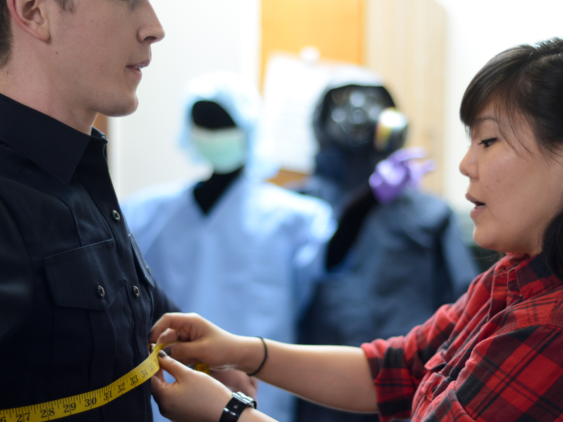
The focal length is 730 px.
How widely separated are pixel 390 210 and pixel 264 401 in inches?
31.8

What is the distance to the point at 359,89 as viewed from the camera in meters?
2.76

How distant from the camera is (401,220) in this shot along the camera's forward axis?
260cm

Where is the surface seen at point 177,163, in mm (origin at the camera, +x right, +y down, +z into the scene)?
(-475, -217, 3348)

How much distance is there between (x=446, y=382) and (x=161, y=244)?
5.58 feet

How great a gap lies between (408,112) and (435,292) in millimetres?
1679

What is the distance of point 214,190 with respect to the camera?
2.68 m

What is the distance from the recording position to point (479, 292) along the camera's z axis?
1.27 m

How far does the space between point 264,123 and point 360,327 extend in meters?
0.97

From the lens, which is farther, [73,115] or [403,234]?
[403,234]

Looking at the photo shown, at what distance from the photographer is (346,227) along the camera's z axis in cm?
262

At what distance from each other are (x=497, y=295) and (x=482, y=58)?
13.2 ft

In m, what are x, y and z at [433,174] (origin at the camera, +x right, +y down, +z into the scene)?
(0.95, -0.23, 4.59)

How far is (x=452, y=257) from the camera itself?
258 cm

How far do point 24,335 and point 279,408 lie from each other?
1.76 meters

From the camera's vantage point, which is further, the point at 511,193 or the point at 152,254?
the point at 152,254

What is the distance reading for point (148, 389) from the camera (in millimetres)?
1074

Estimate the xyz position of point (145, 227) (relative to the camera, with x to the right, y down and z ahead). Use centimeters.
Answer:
(-50, 6, 272)

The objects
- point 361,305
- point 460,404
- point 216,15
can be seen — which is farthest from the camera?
point 216,15

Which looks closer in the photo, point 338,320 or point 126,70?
point 126,70

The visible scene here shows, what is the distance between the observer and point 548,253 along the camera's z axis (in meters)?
1.07

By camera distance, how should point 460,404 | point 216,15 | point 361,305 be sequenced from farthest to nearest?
1. point 216,15
2. point 361,305
3. point 460,404

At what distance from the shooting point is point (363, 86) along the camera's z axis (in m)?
2.76
